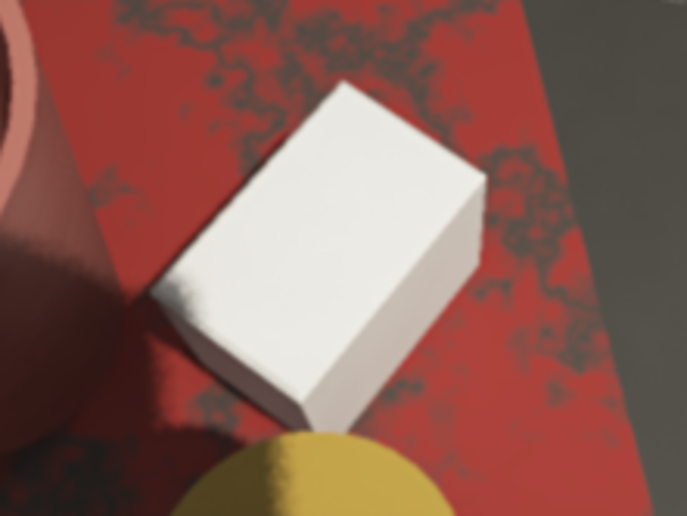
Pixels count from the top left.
**Question:** What's the distance from my viewpoint to the surface at (648, 256)? Tell me briefly.
**Answer:** Looks like 22 cm.

**Question:** The surface at (290, 66) is it farther from camera than the block at (327, 262)?
**Answer:** Yes.

**Question:** Tell me how far it is between the surface at (623, 458) and the block at (327, 262). Tell me briefly.
**Answer:** About 7 cm.

**Question:** In this picture, how far from the camera is the surface at (383, 464)? Tell me briefly.
**Answer:** 11 cm.

**Question:** Tell me which of the surface at (231, 41) and the surface at (623, 458) is more distant from the lens. Answer in a sentence.
**Answer:** That would be the surface at (231, 41).

**Question:** Find the depth of the surface at (1, 259). Answer in a sentence.
**Answer:** I'd say 15 cm.

**Question:** How far is the surface at (231, 41) located from the surface at (1, 259)? Tell me briefly.
**Answer:** Looks like 11 cm.

**Question:** Checking: how far is the surface at (41, 247) from my camera right now? Tell me briefly.
**Answer:** Roughly 16 cm.

